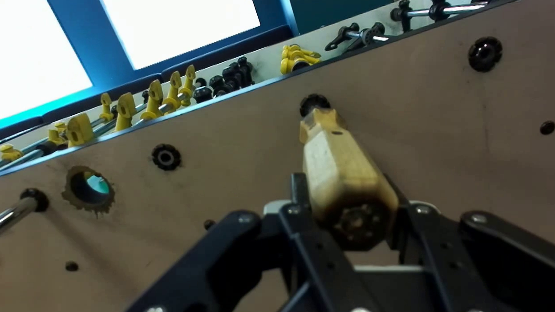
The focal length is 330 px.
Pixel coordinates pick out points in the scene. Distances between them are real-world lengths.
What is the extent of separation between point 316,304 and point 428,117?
0.25 metres

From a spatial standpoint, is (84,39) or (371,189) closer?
(371,189)

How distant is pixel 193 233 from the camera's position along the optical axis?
34.5 centimetres

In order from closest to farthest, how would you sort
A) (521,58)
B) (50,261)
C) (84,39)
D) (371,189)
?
(371,189)
(521,58)
(50,261)
(84,39)

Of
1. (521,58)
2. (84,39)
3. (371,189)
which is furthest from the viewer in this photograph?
(84,39)

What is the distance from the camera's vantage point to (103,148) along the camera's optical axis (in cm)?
31.2

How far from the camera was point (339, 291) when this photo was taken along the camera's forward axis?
0.08 metres

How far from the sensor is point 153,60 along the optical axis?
2.71 m

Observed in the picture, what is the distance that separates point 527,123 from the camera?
285 millimetres

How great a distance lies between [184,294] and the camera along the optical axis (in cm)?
8.3

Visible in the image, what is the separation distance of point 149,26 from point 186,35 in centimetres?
29.1

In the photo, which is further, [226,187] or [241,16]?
[241,16]

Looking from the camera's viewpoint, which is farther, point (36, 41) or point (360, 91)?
point (36, 41)

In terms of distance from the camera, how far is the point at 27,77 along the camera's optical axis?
263.8 cm

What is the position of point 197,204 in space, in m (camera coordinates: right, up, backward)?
(-0.081, -0.049, -0.330)

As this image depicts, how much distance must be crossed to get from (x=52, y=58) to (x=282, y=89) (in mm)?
2972

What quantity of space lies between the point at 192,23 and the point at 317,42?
193.1cm

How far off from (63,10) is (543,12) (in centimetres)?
297.8

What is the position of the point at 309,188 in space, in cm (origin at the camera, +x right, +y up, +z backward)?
(1.4, -1.4, -14.6)

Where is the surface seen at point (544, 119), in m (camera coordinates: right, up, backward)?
(0.232, 0.031, -0.284)

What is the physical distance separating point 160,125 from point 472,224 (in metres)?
0.26

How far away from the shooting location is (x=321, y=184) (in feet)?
0.45

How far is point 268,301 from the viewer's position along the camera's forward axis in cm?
37.7
